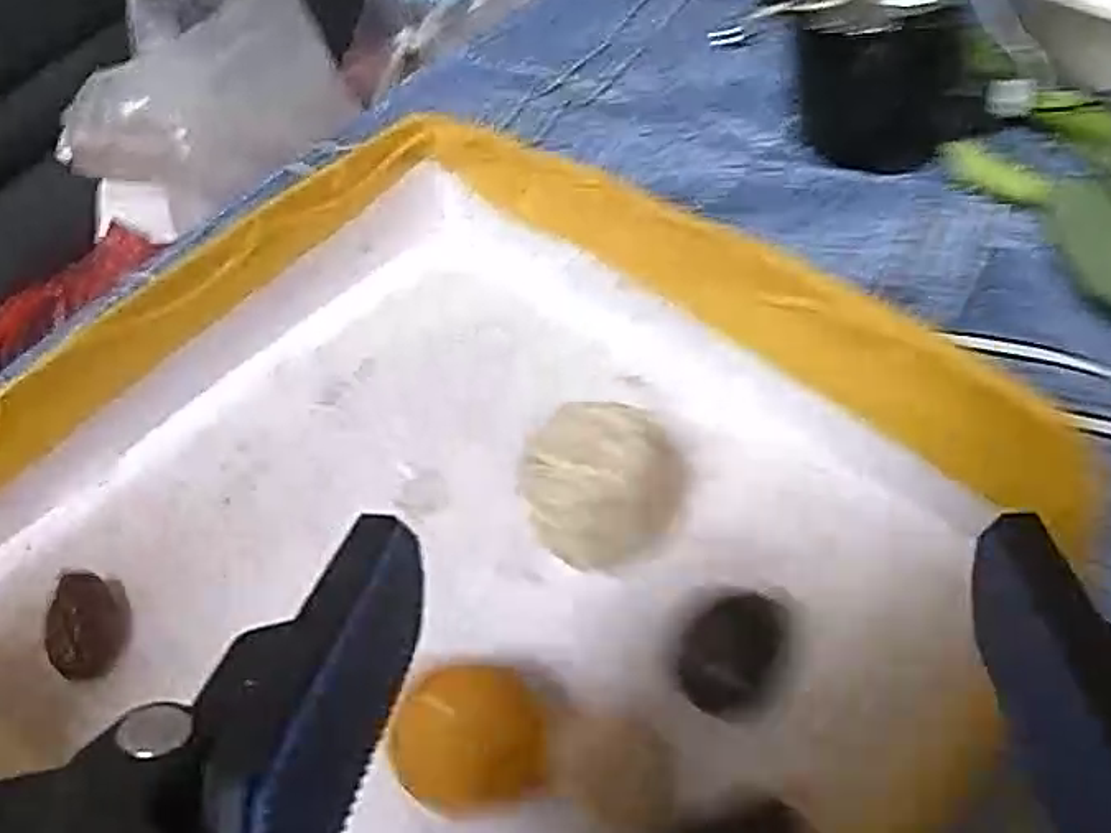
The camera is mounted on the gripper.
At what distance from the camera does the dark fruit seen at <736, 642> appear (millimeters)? 176 millimeters
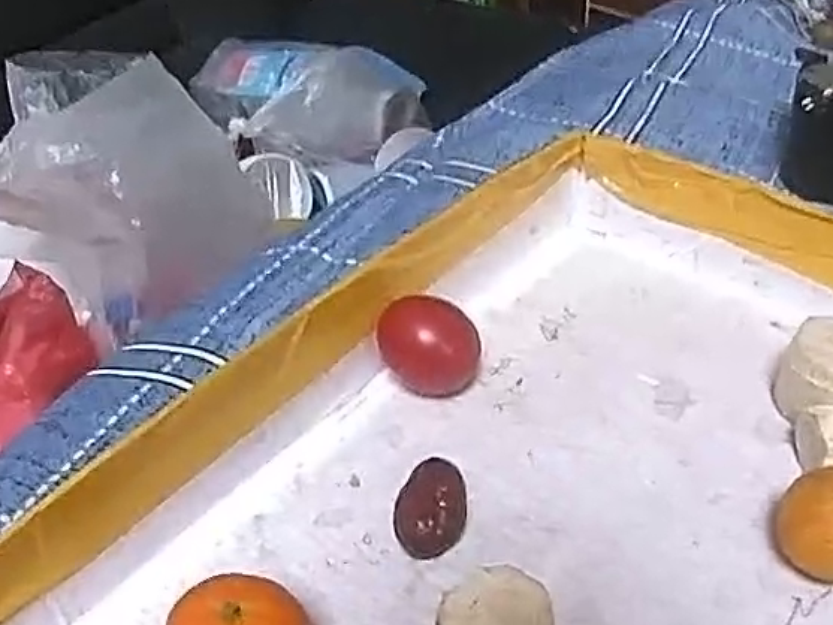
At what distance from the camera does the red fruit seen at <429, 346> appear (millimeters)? 265 millimeters
